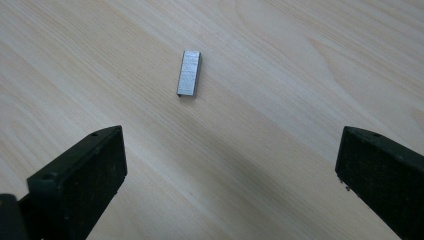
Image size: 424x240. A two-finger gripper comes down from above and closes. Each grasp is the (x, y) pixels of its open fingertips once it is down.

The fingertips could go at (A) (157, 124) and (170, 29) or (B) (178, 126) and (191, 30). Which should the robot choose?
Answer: B

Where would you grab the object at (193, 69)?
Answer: [[167, 74], [214, 78]]

